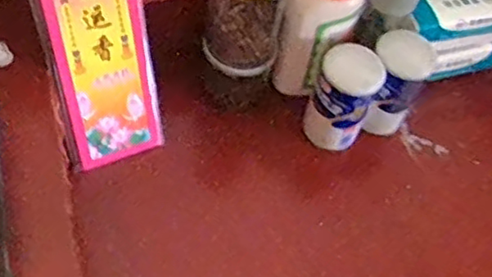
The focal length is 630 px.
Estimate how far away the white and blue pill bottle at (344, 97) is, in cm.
72.0
